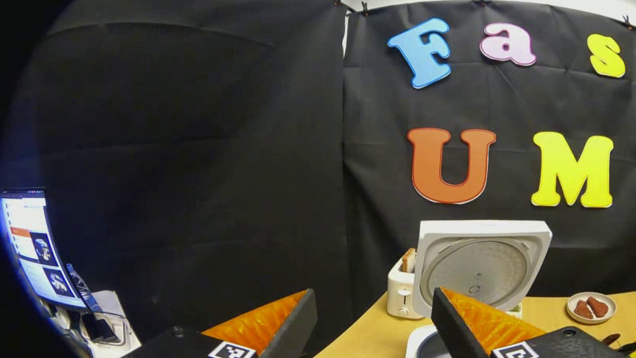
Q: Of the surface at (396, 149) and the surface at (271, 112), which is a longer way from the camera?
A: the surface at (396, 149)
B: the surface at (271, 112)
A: A
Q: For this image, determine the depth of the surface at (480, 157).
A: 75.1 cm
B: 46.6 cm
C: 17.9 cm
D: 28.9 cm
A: A
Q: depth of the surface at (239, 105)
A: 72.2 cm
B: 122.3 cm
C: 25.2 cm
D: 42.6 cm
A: A
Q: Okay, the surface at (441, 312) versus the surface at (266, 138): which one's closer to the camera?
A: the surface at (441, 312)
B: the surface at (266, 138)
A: A
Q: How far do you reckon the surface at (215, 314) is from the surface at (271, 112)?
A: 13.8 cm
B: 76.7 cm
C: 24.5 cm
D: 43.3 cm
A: B
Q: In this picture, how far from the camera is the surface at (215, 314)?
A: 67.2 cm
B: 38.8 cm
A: A
